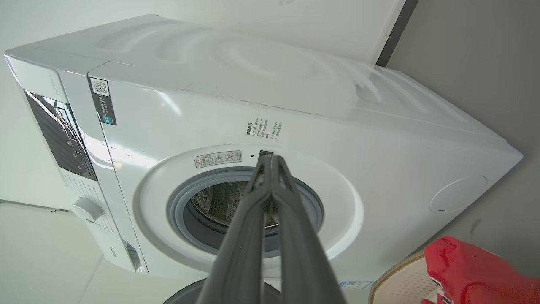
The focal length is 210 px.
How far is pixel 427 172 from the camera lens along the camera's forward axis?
355mm

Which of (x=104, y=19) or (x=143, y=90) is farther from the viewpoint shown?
(x=104, y=19)

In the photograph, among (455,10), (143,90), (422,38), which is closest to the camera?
(143,90)

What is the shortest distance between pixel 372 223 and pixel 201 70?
448mm

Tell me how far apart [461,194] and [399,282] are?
0.797ft

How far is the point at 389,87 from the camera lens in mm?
514

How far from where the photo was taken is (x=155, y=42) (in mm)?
395

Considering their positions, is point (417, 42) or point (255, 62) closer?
point (255, 62)

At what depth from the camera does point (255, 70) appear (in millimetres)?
380

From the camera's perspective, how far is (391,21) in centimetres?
71.9

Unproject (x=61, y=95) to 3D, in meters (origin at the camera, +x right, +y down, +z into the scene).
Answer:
(-0.274, -0.072, 0.263)

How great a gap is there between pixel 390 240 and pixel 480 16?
58.8 cm

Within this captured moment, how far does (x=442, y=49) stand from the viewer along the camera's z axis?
1.879 feet

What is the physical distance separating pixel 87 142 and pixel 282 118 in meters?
0.298

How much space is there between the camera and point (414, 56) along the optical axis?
2.223ft

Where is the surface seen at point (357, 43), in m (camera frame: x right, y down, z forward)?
(0.331, -0.400, 0.772)

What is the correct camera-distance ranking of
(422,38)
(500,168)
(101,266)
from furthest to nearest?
(101,266), (422,38), (500,168)

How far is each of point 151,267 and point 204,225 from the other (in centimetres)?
19.3

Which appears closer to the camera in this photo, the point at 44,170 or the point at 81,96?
the point at 81,96

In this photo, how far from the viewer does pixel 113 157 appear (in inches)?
12.75

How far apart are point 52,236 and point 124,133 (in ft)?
4.665

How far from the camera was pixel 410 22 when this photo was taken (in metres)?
0.710

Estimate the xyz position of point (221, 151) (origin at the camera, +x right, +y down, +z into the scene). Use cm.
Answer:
(-7.8, 0.3, 34.0)
